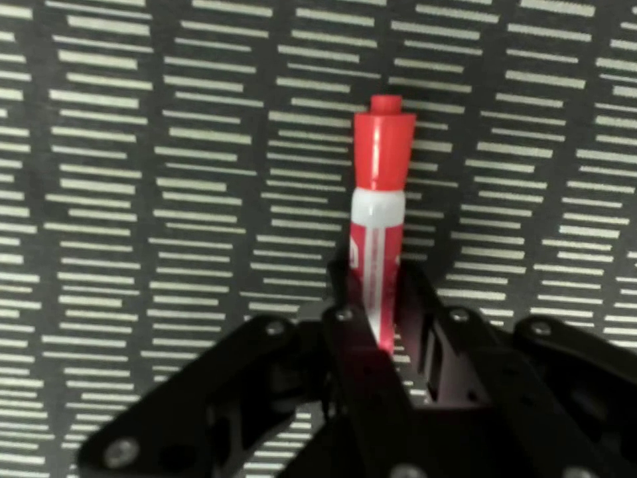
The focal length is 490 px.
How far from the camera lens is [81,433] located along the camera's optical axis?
0.624 feet

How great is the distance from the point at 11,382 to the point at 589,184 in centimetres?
22.6

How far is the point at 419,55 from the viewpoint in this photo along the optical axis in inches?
6.23

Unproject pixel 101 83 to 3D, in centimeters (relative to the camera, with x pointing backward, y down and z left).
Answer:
(-14.8, -4.9, 6.8)

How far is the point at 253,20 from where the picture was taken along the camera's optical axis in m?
0.15

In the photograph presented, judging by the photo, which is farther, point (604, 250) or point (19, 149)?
point (604, 250)

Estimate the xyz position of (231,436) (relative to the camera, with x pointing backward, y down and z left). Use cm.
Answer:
(-10.1, 4.1, 1.8)

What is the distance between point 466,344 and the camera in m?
0.12

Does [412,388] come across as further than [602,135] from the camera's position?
Yes

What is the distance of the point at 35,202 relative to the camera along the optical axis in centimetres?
15.7

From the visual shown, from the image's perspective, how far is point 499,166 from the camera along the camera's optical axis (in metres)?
0.17

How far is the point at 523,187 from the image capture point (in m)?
0.18

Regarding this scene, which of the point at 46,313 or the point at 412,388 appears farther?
the point at 412,388

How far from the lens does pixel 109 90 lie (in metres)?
0.15

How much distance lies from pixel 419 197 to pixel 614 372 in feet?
0.28

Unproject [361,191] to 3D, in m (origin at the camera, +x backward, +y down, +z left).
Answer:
(-0.158, -0.015, -0.013)

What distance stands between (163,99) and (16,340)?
4.14 inches

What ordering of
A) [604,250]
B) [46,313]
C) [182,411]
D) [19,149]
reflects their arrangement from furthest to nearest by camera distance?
[604,250] > [46,313] > [19,149] > [182,411]

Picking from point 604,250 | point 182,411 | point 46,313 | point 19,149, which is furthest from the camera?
point 604,250

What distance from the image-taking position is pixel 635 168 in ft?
0.60

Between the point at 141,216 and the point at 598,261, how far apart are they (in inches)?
6.68

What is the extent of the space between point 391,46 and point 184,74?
6.6 centimetres

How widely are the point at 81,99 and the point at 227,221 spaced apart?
0.06 metres
